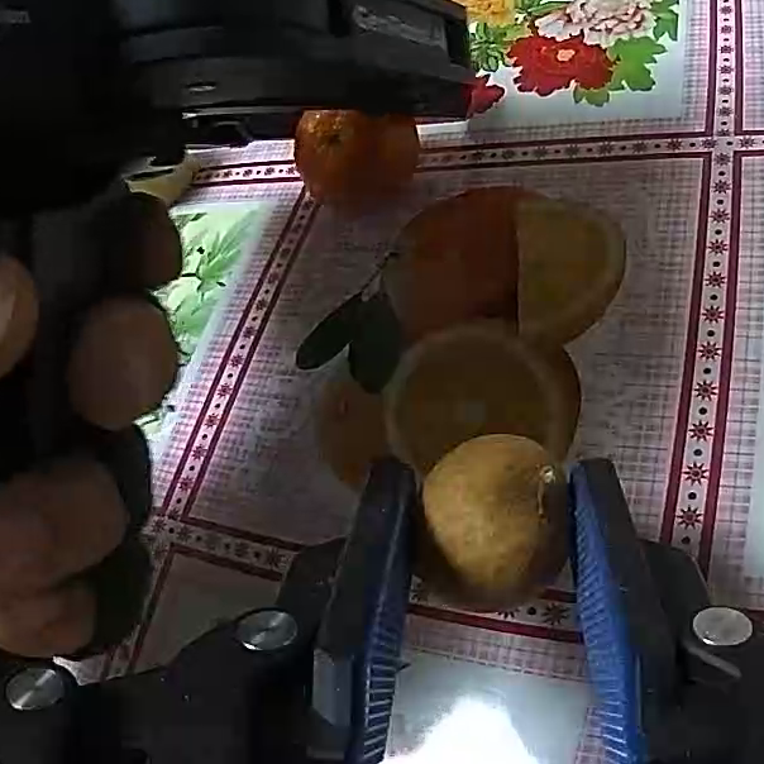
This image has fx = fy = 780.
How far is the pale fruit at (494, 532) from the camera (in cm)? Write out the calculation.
Actual span ≈ 2.7 cm
Edge pixels: (492, 609), (497, 434)
Apparent span = √((497 - 492)² + (609 - 434)²) = 175 px
Depth = focal length · actual span / apparent span = 780 · 2.7 / 175 = 12.0 cm
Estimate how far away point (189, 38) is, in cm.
9.6
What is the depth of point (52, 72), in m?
0.085
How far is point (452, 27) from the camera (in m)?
0.144
